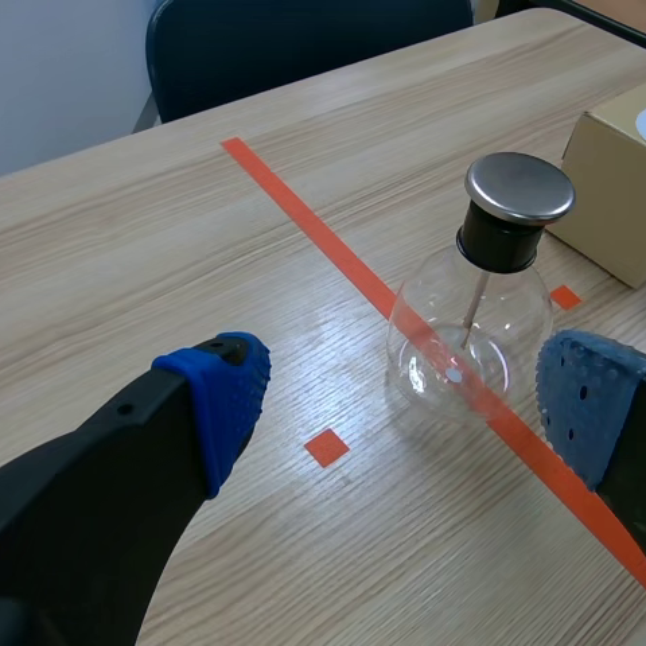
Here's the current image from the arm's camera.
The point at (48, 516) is 224 millimetres above the tabletop.
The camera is 295 millimetres above the tabletop.
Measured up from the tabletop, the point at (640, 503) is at 201 millimetres.
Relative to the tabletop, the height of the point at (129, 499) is 210 millimetres.
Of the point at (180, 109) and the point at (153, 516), the point at (153, 516) is higher.
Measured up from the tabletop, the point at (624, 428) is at 206 millimetres.
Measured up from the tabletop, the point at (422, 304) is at 80 millimetres.
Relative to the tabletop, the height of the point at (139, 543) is 202 millimetres.
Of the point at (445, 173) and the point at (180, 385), the point at (445, 173) is lower.
